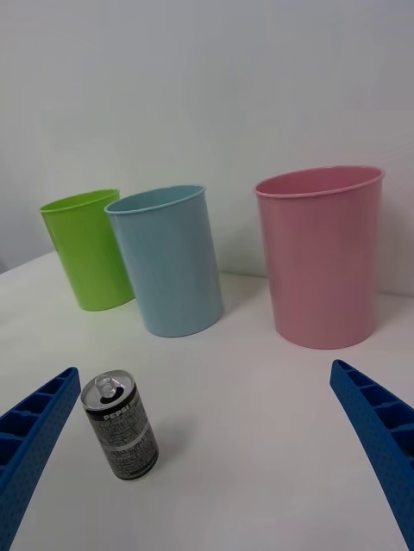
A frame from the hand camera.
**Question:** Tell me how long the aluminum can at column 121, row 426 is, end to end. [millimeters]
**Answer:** 115mm.

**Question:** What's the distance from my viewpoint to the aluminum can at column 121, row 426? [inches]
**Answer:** 12.4in.

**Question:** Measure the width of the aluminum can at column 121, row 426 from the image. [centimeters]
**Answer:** 5.1cm.

